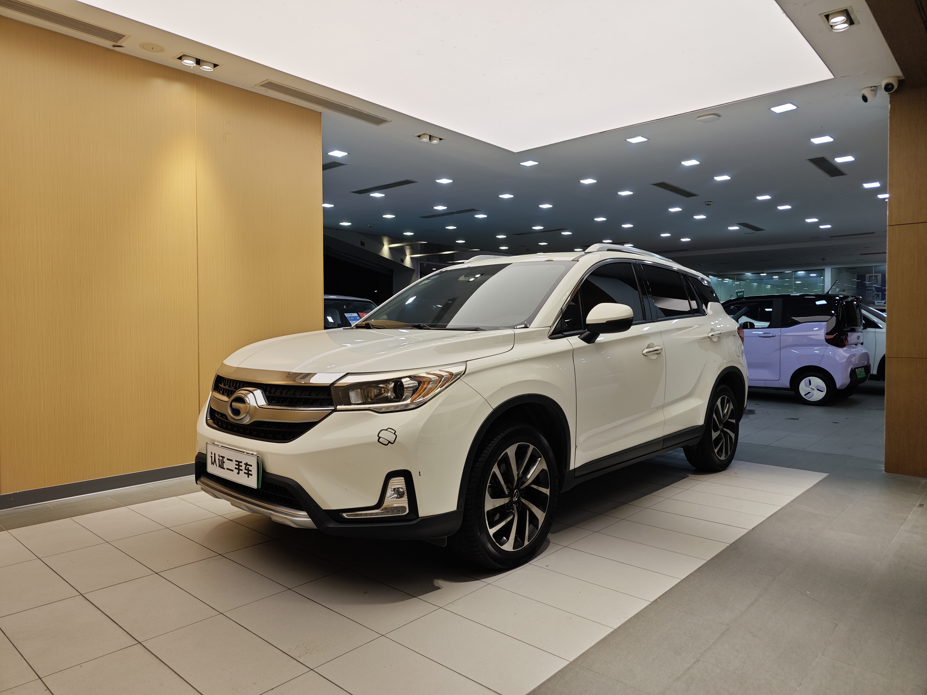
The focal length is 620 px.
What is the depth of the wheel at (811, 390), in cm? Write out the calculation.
Edges: (797, 389), (828, 389)
Physical size: about 44.5 cm
Size in the image = 828 - 797 = 31 px
Distance from the camera = focal length * physical size / size in the image = 620 * 44.5 / 31 = 890.0 cm
